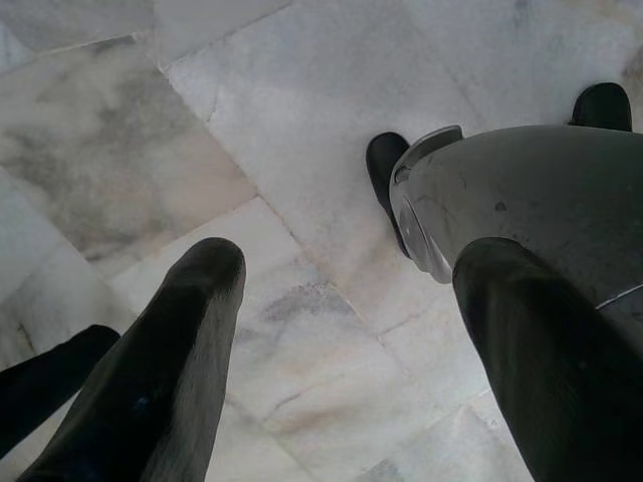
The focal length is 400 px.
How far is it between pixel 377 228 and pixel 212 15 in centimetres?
36.6

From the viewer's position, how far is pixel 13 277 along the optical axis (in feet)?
2.15

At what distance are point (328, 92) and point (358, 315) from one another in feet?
1.09

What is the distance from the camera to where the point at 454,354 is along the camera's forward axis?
64.3 centimetres

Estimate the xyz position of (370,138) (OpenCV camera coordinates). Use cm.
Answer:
(6.4, -15.1, 56.6)

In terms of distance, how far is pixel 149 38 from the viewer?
537mm

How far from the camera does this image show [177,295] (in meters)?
0.07

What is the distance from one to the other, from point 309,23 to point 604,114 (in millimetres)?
405

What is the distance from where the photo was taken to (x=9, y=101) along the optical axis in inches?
22.58

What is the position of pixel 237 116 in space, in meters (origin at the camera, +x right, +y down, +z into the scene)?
(-0.122, -0.180, 0.563)

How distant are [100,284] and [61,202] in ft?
0.46

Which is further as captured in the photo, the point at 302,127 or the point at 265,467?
the point at 265,467

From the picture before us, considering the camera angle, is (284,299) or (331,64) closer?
(331,64)

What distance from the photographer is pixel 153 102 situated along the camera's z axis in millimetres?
559

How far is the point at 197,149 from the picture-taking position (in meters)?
0.57

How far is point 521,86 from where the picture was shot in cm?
54.1

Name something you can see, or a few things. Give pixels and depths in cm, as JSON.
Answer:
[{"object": "marble floor", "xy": [201, 131], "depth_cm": 56.7}]
